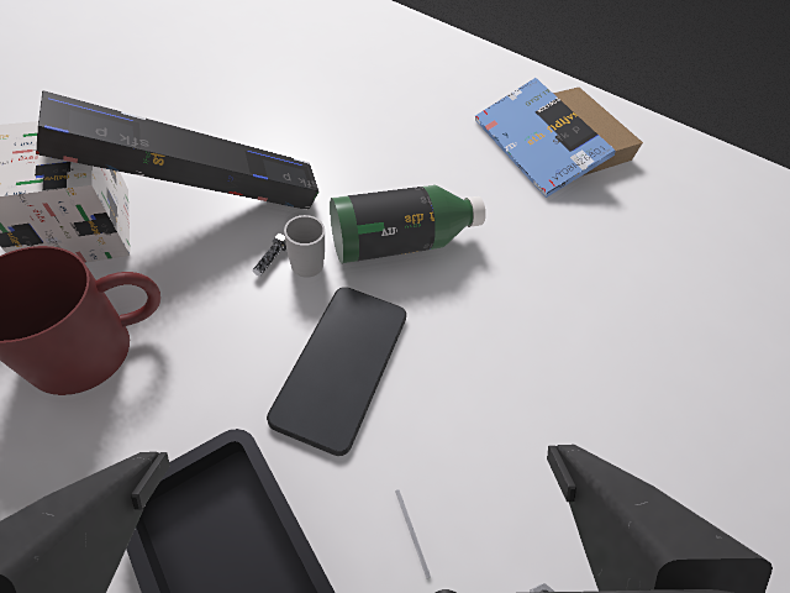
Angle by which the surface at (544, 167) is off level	24 degrees
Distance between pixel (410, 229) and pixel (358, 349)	4.8 inches
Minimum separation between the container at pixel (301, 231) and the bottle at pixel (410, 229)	0.5 inches
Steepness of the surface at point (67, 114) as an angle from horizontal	27 degrees
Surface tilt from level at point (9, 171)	0 degrees
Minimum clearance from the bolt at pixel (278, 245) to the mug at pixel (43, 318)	3.3 inches
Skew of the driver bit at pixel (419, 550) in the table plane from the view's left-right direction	69 degrees
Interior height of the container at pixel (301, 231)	1.9 inches
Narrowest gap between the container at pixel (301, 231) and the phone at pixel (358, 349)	1.1 inches
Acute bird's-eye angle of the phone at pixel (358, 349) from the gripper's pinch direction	69 degrees
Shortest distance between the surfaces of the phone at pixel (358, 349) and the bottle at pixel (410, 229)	0.9 inches
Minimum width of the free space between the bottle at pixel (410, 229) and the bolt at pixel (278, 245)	1.7 inches
